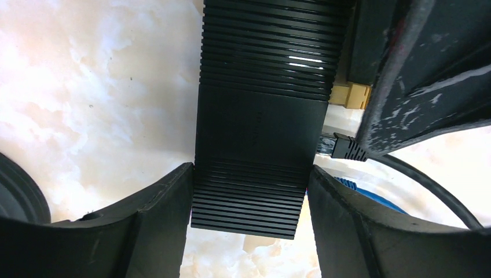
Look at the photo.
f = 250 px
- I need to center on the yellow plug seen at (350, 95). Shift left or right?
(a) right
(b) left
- a
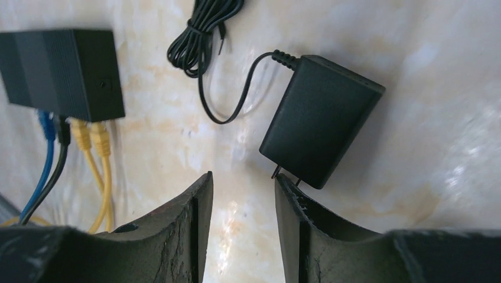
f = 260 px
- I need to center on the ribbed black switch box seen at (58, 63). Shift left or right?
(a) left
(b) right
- a
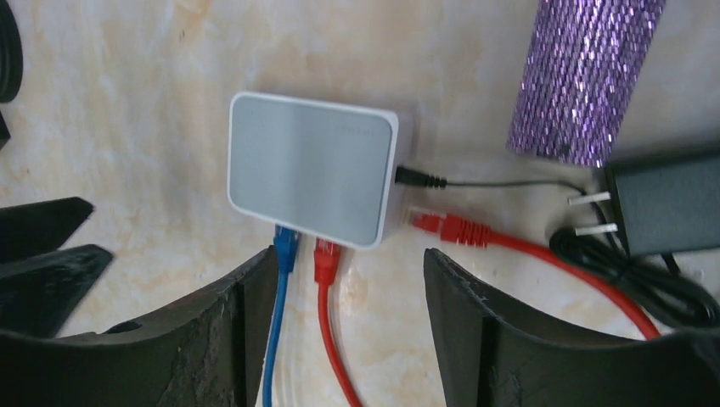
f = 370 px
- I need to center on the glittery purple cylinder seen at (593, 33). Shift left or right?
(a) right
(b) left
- a
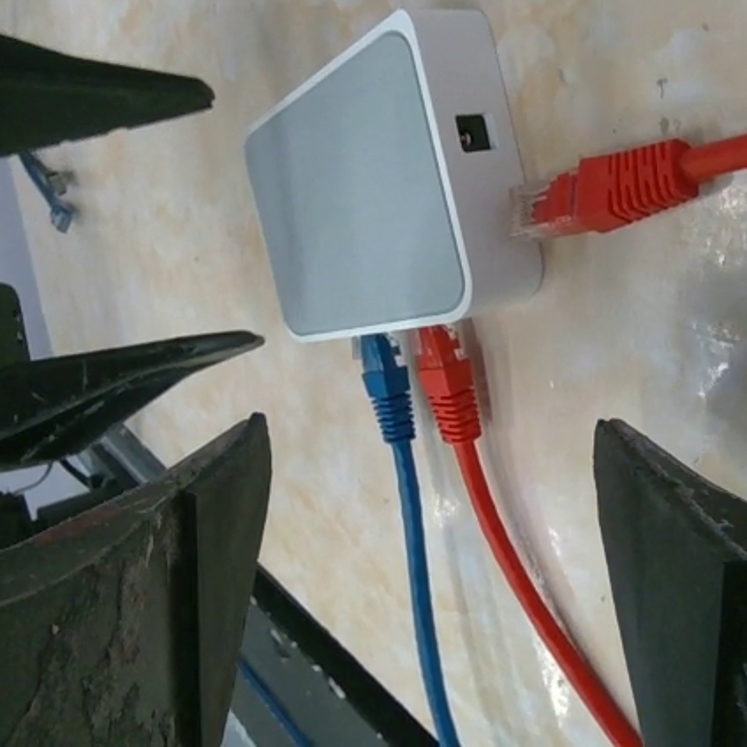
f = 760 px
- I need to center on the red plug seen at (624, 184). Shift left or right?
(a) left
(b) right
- b
